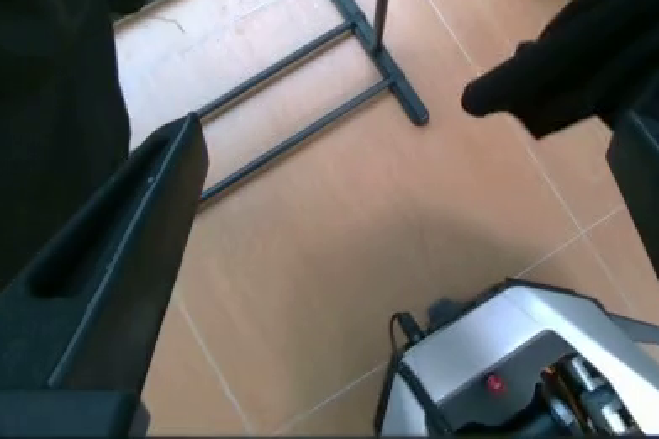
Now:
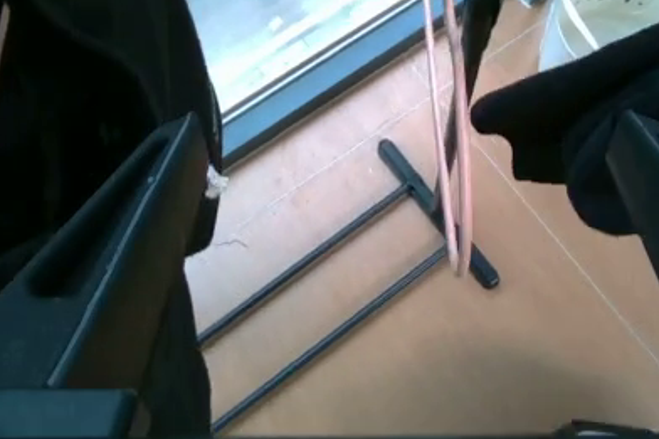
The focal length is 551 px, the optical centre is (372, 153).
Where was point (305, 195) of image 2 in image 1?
[249, 25]
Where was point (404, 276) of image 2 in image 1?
[339, 108]
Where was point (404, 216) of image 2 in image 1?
[344, 51]
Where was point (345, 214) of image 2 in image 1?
[287, 46]
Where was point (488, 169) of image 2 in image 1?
[430, 14]
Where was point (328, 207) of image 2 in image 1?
[271, 39]
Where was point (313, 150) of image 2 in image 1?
out of view
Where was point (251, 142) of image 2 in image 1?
out of view
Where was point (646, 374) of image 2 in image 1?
[550, 209]
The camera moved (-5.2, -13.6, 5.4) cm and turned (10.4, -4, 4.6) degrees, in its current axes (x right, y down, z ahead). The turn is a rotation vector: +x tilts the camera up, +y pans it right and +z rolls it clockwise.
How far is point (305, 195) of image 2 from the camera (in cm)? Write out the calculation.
Match in image 1: (249, 25)
Lens distortion: small
Corrected for the turn = (249, 25) rotated by (-10.4, 4, -4.6) degrees = (286, 136)
Parallax in y = 136 - 195 = -59 px
Pixels from centre = 136 - 153 = -17 px
Depth = (focal length * move down - pixels from centre * move ahead) / parallax = (551 * (-13.6) - (-17) * 5.4) / (-59) = (-7493.6 - (-91.8)) / (-59) = -7401.8 / (-59) = 125.5 cm
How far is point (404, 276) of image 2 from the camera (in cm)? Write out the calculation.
Match in image 1: (339, 108)
Lens distortion: small
Corrected for the turn = (339, 108) rotated by (-10.4, 4, -4.6) degrees = (378, 209)
Parallax in y = 209 - 276 = -67 px
Pixels from centre = 209 - 153 = 56 px
Depth = (focal length * move down - pixels from centre * move ahead) / parallax = (551 * (-13.6) - 56 * 5.4) / (-67) = (-7493.6 - 302.4) / (-67) = -7796 / (-67) = 116.4 cm
